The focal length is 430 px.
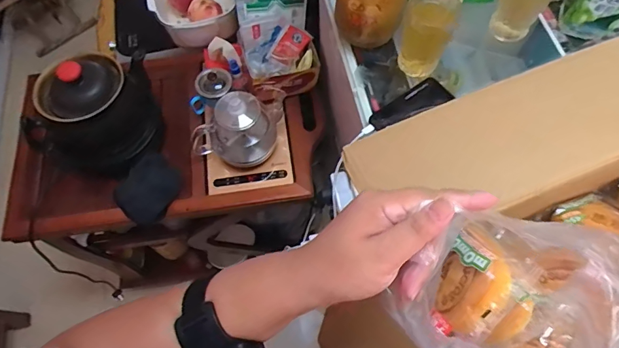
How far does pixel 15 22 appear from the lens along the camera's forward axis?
1.763 m

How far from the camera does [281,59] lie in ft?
3.239

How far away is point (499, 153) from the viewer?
1.584 feet

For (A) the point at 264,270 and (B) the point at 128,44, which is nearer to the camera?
(A) the point at 264,270

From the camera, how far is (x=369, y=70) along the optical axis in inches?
33.99

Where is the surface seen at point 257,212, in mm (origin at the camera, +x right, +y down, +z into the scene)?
(-125, 93, 1025)

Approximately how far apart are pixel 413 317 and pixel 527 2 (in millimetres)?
637

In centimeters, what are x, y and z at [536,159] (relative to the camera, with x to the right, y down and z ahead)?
(25.3, -1.6, 47.5)

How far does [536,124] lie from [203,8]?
2.744 ft

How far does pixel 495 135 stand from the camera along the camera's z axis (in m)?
0.490

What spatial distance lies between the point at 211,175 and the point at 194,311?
645 millimetres

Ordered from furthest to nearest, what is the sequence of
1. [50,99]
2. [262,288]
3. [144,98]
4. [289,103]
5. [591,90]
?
[289,103], [144,98], [50,99], [591,90], [262,288]

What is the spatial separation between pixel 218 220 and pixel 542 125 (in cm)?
79.2

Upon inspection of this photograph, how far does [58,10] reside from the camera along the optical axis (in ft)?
6.344

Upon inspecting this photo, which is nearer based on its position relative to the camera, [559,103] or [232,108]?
[559,103]

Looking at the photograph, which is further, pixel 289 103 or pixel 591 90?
pixel 289 103

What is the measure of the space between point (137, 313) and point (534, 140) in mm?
442

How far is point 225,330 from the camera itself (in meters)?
0.310

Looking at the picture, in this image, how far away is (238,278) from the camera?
324 millimetres

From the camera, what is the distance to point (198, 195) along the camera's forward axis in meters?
0.933

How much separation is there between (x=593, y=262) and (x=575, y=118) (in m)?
0.195

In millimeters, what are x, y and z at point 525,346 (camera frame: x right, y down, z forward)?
(203, 162, 402)

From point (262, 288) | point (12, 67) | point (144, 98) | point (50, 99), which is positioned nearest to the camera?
point (262, 288)
